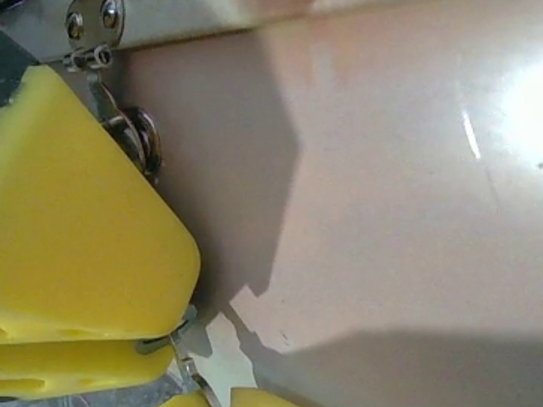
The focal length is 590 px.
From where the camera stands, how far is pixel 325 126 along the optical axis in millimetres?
71

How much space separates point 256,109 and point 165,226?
2.1 centimetres

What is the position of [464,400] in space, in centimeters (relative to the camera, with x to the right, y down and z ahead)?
(2.1, 2.1, 6.5)

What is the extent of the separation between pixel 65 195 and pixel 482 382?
0.051 metres

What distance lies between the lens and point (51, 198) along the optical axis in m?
0.067

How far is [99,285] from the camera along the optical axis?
72 mm

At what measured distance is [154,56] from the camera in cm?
9.1

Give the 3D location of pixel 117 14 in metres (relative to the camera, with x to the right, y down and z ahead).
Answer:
(-0.025, -0.031, 0.093)

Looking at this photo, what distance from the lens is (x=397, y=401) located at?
0.072 meters

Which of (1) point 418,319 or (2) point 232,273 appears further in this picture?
(2) point 232,273

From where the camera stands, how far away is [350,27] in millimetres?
64

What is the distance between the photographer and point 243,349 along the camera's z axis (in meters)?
0.092

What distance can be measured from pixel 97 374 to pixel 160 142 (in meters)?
0.038

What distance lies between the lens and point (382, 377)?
0.073 metres

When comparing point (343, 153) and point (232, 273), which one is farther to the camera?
point (232, 273)

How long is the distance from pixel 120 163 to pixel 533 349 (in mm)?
52
